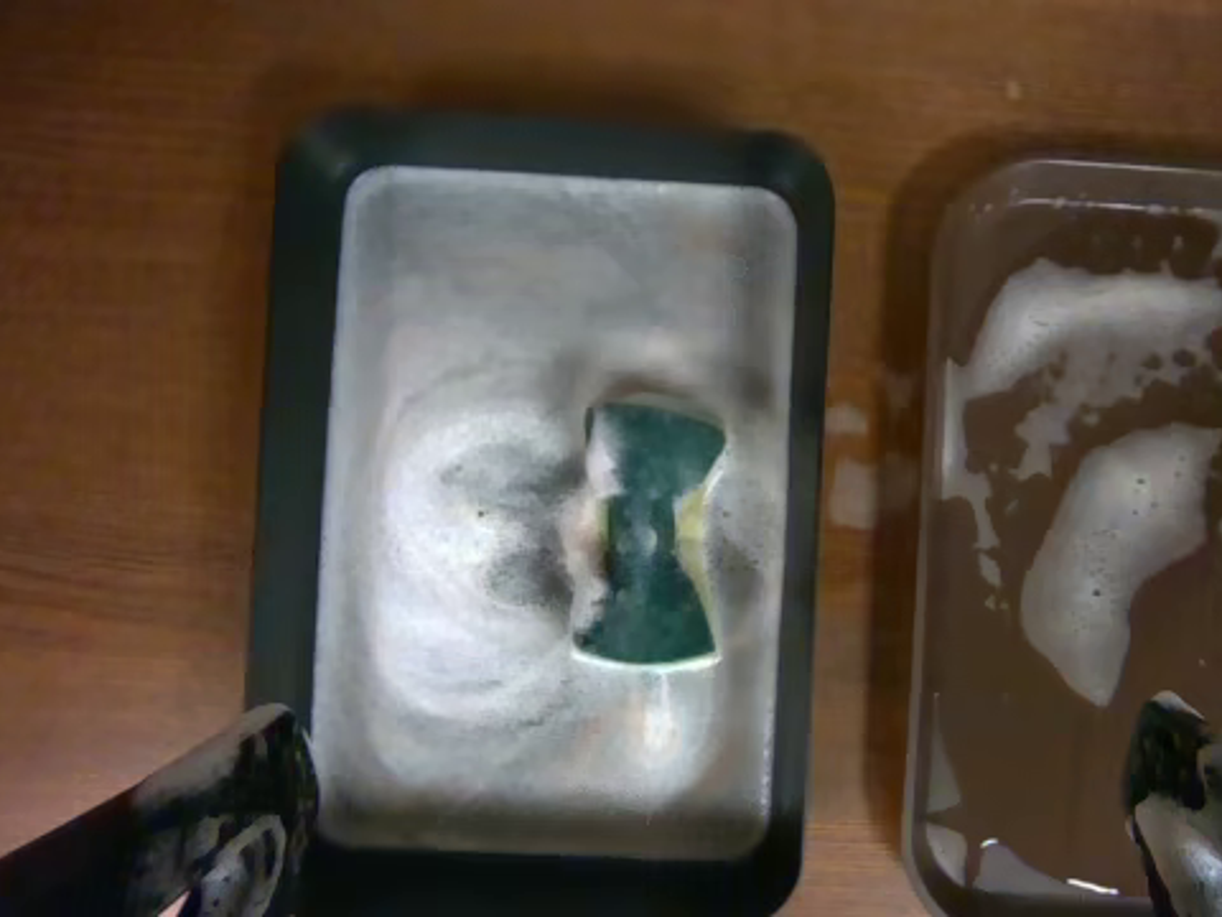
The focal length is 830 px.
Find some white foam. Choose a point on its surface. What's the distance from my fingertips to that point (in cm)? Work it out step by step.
Where the fingertips would meet: at (715, 753), depth ≈ 9.5 cm
White foam: at (1126, 526), depth ≈ 32.4 cm
Forward = object depth − fingertip depth = 32.4 − 9.5 = 22.9 cm
Right of the fingertips ≈ 15.9 cm
Down from the fingertips ≈ -0.8 cm
Straight-line distance = √(forward² + right² + down²) = √(22.9² + 15.9² + (-0.8)²) = 27.9 cm
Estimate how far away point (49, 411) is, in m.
0.308
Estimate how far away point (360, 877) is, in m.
0.297
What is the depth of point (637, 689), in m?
0.312
